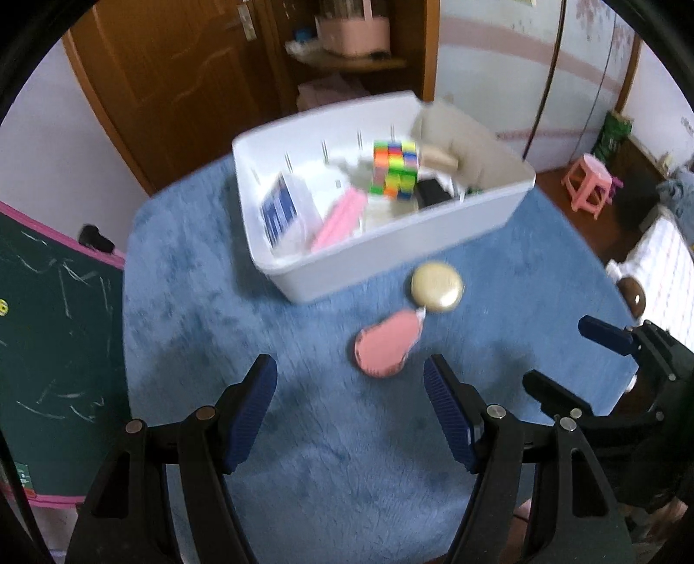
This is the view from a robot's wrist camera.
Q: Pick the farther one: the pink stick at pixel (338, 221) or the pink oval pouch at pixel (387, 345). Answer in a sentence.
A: Of the pair the pink stick at pixel (338, 221) and the pink oval pouch at pixel (387, 345), the one farther out is the pink stick.
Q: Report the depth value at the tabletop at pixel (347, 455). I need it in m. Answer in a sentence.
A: The distance between the lens and the tabletop at pixel (347, 455) is 0.201 metres.
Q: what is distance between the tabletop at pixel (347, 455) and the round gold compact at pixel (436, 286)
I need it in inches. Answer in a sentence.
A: In the real scene, the tabletop at pixel (347, 455) and the round gold compact at pixel (436, 286) are separated by 7.0 inches, point to point.
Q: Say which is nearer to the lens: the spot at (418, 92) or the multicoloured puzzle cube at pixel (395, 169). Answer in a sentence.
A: Comparing the spot at (418, 92) with the multicoloured puzzle cube at pixel (395, 169), the nearer to the camera is the multicoloured puzzle cube at pixel (395, 169).
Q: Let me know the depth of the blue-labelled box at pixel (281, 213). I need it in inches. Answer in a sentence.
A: The distance from the camera to the blue-labelled box at pixel (281, 213) is 10.6 inches.
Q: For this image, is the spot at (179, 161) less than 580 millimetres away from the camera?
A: no
